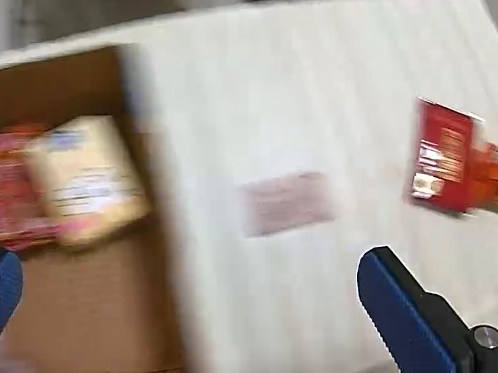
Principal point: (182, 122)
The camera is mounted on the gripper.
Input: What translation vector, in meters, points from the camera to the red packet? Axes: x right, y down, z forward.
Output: (0.261, 0.028, 0.360)
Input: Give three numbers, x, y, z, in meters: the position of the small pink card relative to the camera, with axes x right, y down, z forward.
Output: (0.087, 0.067, 0.355)
